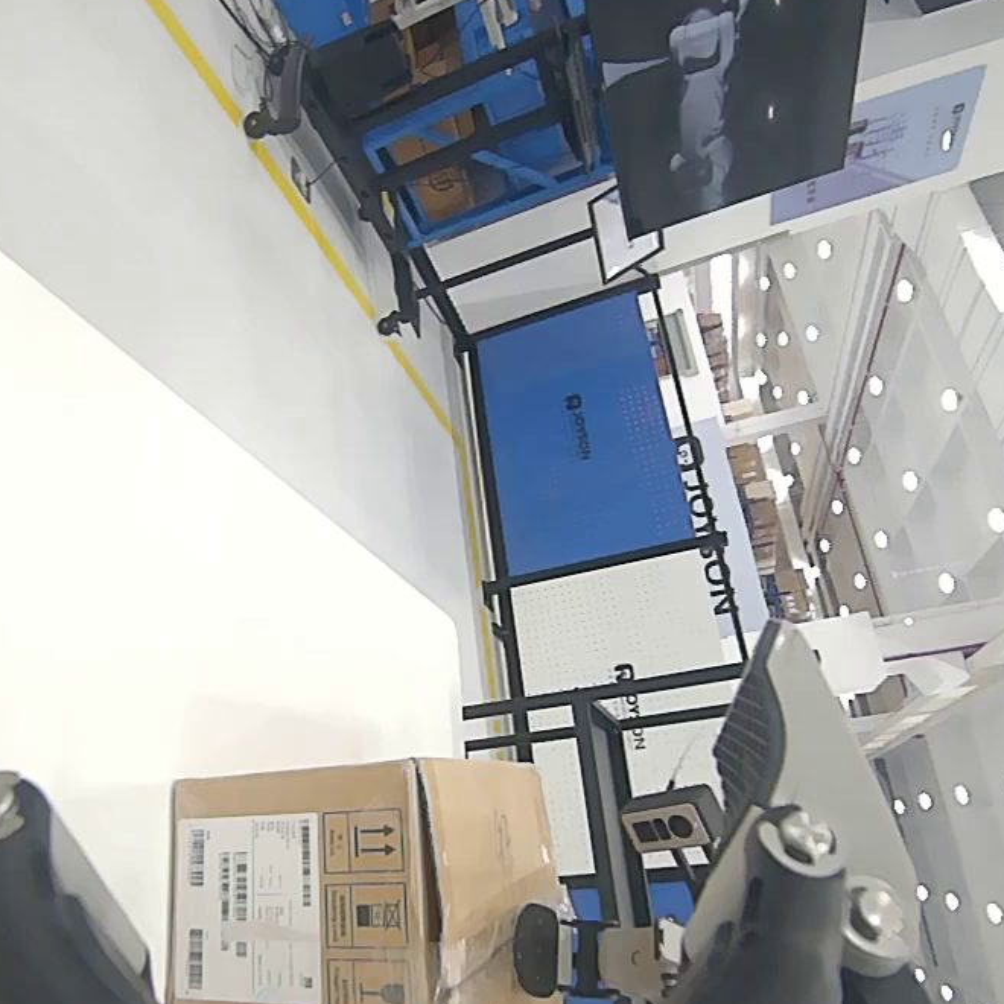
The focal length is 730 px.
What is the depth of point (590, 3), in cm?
207.2
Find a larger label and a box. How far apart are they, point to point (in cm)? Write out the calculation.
Larger label: pixel (245, 896), depth ≈ 40.2 cm
Box: pixel (347, 907), depth ≈ 38.2 cm
Difference across the image ≈ 5.8 cm
Depth difference = 40.2 - 38.2 = 2.0 cm
Total distance = √(difference across the image² + depth difference²) = √(5.8² + 2.0²) = 6.1 cm
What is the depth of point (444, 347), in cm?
387.3
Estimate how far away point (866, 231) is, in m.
4.549
